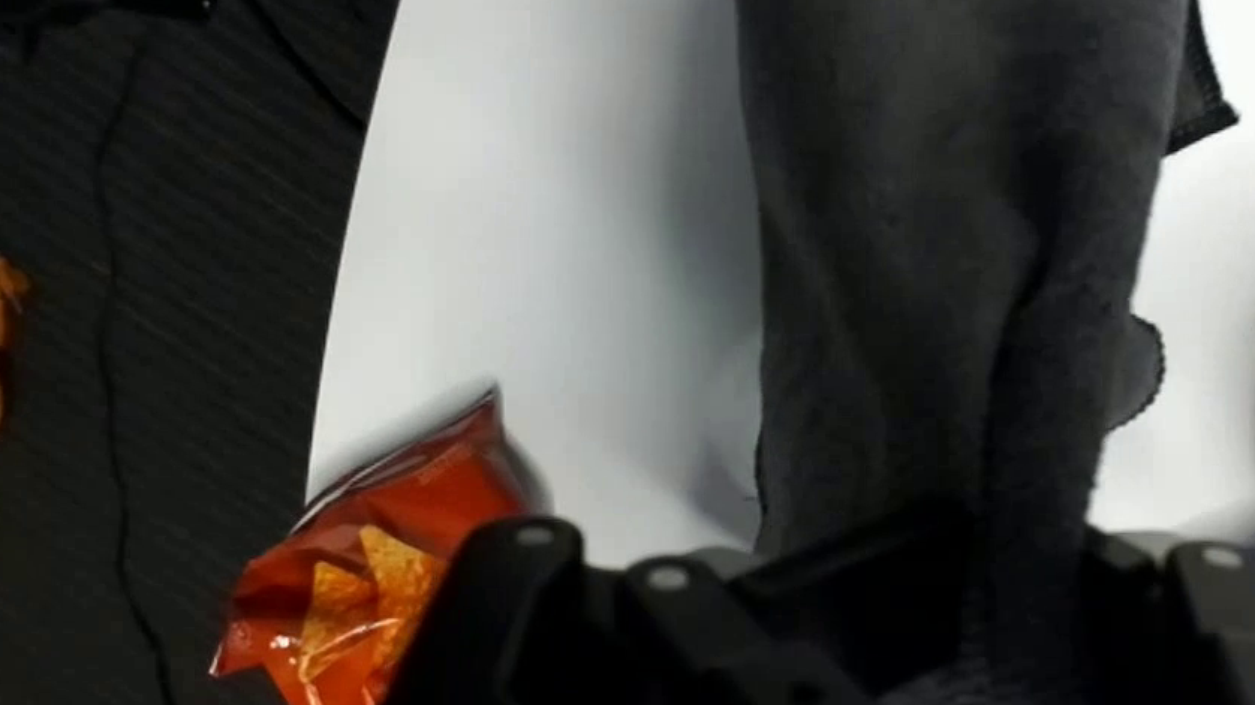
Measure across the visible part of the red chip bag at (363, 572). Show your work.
True span ≈ 11.4 cm
Edge pixels: (279, 692), (491, 392)
Apparent span = sqrt((491 - 279)^2 + (692 - 392)^2) = 367 px
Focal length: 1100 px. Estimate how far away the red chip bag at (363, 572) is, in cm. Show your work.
Depth = focal length * true span / apparent span = 1100 * 11.4 / 367 = 34.2 cm
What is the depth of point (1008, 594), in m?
0.142
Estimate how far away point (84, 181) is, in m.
1.229
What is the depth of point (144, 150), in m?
1.210
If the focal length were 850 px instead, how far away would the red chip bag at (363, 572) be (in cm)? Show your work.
Depth = focal length * true span / apparent span = 850 * 11.4 / 367 = 26.4 cm
